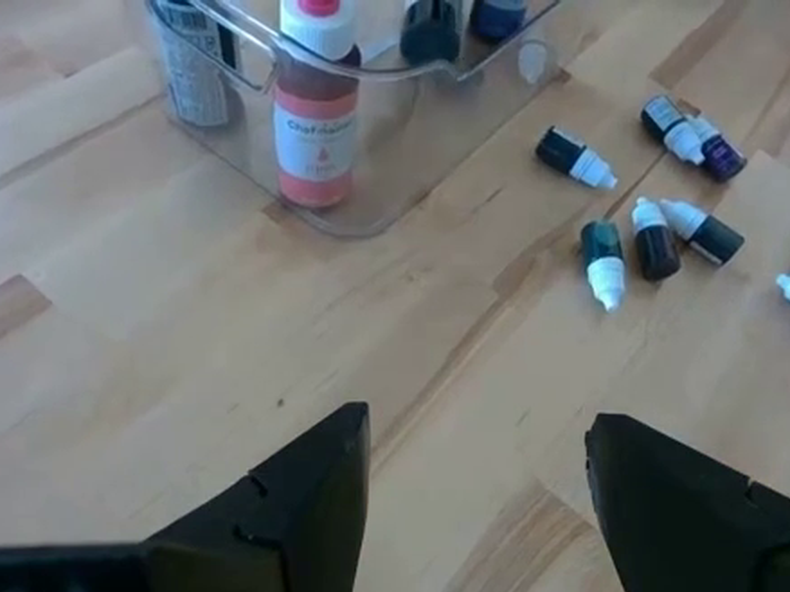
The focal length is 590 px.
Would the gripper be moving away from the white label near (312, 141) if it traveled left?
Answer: No.
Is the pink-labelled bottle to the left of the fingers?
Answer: Yes.
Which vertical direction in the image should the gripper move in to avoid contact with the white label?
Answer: Down.
